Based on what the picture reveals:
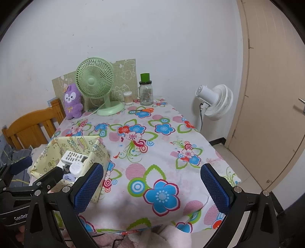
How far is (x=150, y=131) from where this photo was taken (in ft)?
1.51

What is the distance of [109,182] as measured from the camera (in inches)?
11.01

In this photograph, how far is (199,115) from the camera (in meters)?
1.01

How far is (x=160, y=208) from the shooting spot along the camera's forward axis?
0.22 meters

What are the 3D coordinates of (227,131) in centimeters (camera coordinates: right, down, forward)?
(93.5, 1.0, 123.3)

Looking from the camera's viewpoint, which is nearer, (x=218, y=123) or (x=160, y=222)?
(x=160, y=222)

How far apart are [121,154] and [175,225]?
265 mm

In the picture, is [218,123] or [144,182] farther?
[218,123]

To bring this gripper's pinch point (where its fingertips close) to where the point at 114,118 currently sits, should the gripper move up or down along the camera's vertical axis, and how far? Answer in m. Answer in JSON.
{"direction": "up", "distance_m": 0.098}

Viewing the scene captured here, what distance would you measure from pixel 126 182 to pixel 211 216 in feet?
0.76

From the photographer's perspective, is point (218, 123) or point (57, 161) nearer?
point (57, 161)

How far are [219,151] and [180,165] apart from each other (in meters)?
1.24

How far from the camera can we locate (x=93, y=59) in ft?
1.36

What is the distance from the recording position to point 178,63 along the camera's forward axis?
71.4 centimetres

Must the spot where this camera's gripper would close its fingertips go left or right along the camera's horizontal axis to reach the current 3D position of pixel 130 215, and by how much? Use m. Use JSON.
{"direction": "left", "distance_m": 0.047}

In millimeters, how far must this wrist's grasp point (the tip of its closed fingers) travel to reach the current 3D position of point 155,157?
226

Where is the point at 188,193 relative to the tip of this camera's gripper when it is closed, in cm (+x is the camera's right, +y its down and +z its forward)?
(8.7, 11.5, 11.3)

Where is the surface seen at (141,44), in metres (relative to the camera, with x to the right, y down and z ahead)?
(-0.060, -0.539, 0.592)

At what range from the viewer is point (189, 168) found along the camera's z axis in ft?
0.99

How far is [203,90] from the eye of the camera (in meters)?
0.70

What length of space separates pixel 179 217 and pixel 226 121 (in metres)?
1.28

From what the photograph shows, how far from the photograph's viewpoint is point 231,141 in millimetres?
1197

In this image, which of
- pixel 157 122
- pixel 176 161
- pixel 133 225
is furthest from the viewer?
pixel 157 122

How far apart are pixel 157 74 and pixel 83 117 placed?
548 millimetres

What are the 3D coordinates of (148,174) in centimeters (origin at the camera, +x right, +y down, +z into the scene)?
(-0.8, 11.7, 30.1)

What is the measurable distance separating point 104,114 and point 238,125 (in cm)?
130.8

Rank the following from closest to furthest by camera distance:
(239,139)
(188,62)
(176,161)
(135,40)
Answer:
(176,161) → (135,40) → (188,62) → (239,139)
